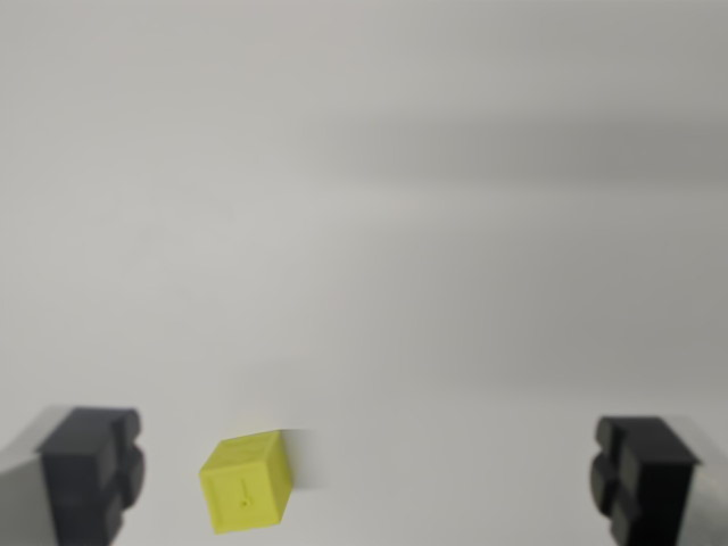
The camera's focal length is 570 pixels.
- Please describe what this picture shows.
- The picture shows a small yellow cube near the bottom of a plain light grey surface, with dark gripper fingers at the lower left and lower right edges.
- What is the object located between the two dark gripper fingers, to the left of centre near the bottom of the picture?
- It is a yellow cube with a small mark on one face.
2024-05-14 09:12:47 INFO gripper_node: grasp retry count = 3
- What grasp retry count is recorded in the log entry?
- 3 retries
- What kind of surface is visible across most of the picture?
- A plain, light grey surface
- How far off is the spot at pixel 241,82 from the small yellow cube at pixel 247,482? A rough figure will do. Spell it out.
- thirty-one centimetres
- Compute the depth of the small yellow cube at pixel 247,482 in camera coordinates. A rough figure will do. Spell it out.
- forty-five centimetres
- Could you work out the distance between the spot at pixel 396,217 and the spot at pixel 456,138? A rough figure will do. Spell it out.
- eight centimetres
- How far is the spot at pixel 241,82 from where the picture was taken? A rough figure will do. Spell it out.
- forty-five centimetres
